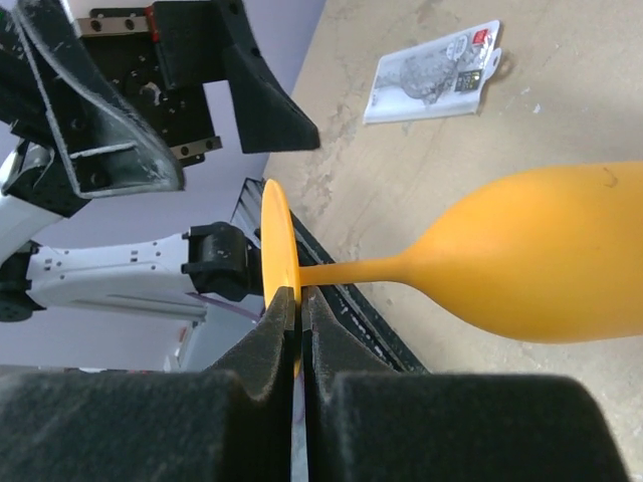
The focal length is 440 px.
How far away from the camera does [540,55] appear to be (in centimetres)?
35.0

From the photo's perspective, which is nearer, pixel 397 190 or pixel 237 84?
pixel 237 84

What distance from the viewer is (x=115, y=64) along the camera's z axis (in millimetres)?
248

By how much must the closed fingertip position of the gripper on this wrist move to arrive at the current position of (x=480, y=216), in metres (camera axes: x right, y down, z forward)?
(0.069, -0.027, 0.020)

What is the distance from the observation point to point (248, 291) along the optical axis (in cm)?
55.7

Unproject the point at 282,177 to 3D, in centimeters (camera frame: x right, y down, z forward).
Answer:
(-6.4, -10.5, 72.0)

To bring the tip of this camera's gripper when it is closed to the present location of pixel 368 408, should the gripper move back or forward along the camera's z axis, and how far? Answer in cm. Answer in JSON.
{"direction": "back", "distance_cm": 11.6}

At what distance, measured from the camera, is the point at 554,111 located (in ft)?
1.084

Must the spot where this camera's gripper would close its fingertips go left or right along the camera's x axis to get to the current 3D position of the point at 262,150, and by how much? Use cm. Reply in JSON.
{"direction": "left", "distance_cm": 3.2}

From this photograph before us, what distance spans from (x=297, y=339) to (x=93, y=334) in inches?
40.87

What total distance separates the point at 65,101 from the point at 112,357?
0.977 meters

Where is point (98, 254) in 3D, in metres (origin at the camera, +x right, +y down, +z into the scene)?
(-0.271, 0.016, 0.517)

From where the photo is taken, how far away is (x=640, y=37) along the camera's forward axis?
29.0 cm

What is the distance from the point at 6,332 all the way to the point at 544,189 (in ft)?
3.519

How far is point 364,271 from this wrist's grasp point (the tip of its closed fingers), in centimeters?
3.3

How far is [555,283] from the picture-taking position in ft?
0.524

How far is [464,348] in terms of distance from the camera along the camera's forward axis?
1.174ft

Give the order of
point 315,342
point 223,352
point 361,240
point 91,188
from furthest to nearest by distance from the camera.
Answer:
point 223,352, point 361,240, point 91,188, point 315,342

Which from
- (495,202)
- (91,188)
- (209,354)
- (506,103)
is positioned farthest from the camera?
(209,354)

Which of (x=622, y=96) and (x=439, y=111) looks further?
(x=439, y=111)

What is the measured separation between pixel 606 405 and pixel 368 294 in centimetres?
24.7

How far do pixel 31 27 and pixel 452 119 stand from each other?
0.339 meters

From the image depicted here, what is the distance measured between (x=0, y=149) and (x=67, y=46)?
0.574 m

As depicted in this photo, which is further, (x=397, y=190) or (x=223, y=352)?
(x=223, y=352)

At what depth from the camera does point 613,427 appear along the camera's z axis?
0.852 feet

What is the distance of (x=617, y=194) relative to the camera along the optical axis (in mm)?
167

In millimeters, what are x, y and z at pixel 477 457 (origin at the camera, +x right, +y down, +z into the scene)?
(11, 15, 31)
